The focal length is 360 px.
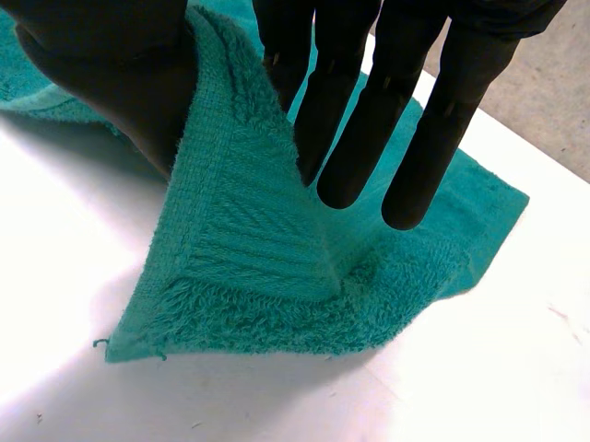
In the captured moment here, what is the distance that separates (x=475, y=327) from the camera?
21.5cm

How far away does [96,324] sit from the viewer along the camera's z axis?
0.140m

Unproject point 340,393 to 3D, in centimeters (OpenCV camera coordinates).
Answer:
(2.1, 7.5, 15.4)

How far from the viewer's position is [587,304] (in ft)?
0.934

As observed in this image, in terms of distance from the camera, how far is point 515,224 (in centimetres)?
33.1

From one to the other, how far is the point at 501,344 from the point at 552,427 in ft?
0.145

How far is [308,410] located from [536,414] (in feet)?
0.431

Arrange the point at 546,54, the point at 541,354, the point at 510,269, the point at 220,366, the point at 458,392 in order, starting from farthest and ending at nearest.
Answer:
the point at 546,54 → the point at 510,269 → the point at 541,354 → the point at 458,392 → the point at 220,366

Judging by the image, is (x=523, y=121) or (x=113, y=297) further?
(x=523, y=121)

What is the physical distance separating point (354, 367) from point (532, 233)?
0.262 m

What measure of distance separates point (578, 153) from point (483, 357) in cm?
49.0

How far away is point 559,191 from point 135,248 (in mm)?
499

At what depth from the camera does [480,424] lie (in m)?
0.171

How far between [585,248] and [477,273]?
7.76 inches

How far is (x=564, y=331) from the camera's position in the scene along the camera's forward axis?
24.7cm

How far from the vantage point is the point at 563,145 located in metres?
0.539

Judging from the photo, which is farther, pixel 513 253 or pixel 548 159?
pixel 548 159

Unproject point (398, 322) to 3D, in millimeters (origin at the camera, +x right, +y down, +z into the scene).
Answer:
(56, 55, 189)

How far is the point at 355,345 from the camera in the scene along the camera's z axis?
0.171 metres

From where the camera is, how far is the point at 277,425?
13.6 cm

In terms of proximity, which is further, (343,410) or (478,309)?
(478,309)

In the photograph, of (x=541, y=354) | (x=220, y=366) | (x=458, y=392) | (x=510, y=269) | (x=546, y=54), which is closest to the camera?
(x=220, y=366)

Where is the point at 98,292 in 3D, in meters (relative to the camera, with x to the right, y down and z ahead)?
(-0.079, 0.031, 0.148)
